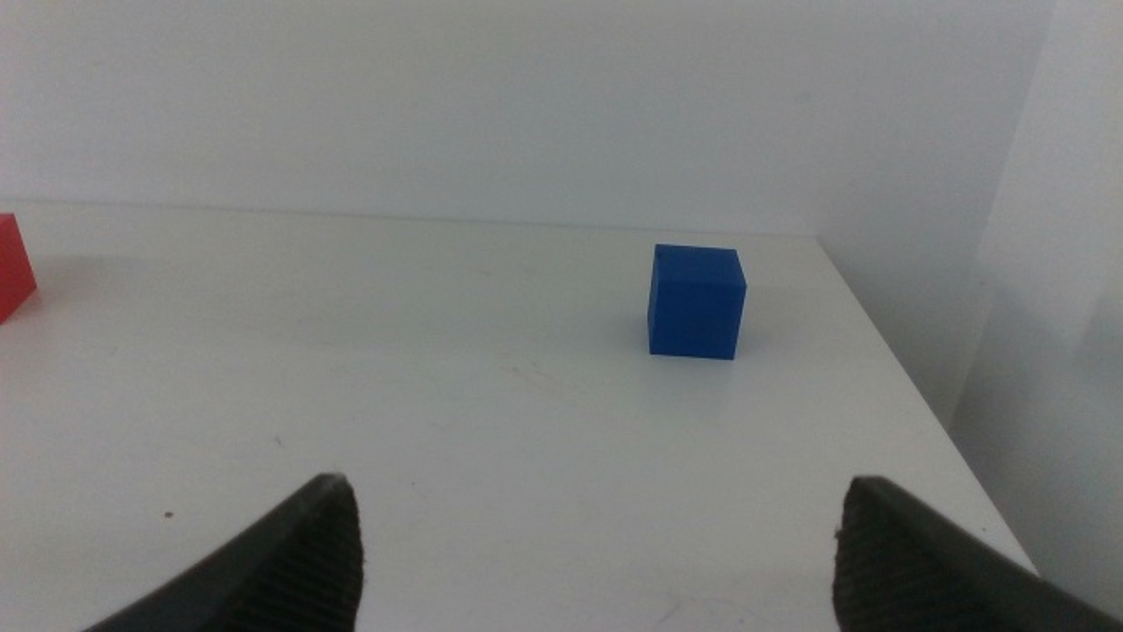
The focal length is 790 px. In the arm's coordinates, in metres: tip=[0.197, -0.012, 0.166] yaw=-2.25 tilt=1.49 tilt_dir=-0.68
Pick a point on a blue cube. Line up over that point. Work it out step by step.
Blue cube: pixel (697, 301)
Going straight down, the gripper lands: below the image
Error right in the image ~ 0.073 m
Error up in the image ~ 0.321 m
Image right, in the arm's axes = (cos(yaw), sin(yaw)) = (cos(-2.25), sin(-2.25)) = (-0.628, -0.778)
Image up, in the arm's axes = (-sin(yaw), cos(yaw)) = (0.778, -0.628)
Move = error right * image right + error up * image up = 0.073 * (-0.628, -0.778) + 0.321 * (0.778, -0.628) = (0.204, -0.258) m
Goal = tip + move = (0.197, -0.012) + (0.204, -0.258) = (0.401, -0.270) m
Distance to move = sqrt(0.204**2 + (-0.258)**2) = 0.329 m
Lined up to begin with (within 0.02 m)? 0.329 >= 0.02, so no
